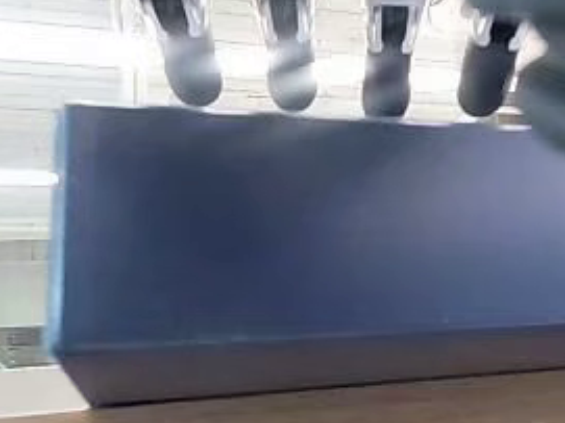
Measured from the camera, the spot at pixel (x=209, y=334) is 11 cm away.
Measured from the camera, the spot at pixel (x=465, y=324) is 12 cm away.
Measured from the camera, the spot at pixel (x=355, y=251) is 13 cm away.
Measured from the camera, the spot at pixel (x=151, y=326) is 11 cm away.
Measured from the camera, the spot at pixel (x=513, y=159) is 14 cm away.
